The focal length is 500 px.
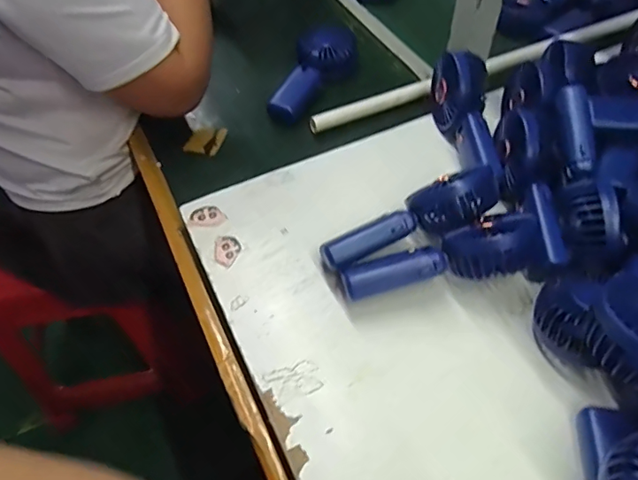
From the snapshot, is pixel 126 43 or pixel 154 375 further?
pixel 154 375

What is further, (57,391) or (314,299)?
(57,391)

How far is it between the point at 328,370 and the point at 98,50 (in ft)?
1.33

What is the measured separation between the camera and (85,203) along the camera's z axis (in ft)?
2.26

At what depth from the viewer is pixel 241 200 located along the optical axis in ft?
1.85

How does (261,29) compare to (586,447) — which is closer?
(586,447)

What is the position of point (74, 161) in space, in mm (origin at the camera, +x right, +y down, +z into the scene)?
(-318, -102, 655)

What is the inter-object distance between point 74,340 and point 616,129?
141.9 centimetres

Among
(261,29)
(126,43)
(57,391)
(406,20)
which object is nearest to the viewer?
(126,43)

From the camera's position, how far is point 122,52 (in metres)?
0.54

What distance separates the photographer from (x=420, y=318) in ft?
1.53

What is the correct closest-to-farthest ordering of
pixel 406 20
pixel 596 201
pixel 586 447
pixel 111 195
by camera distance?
pixel 586 447 < pixel 596 201 < pixel 111 195 < pixel 406 20

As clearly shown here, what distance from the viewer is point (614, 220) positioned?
0.45 meters

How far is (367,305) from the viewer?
1.549ft

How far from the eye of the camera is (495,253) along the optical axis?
434 millimetres

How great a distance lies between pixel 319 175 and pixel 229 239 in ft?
0.43

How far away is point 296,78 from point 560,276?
0.44m

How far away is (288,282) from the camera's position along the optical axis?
0.49 m

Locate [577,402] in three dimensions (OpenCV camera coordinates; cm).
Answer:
(21.1, 13.3, 41.0)

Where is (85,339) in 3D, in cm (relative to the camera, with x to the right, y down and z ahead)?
(-67.4, 28.7, 144.8)

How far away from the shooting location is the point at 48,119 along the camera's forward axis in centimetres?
62.6

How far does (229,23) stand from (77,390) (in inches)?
31.48

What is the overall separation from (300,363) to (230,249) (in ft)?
0.48
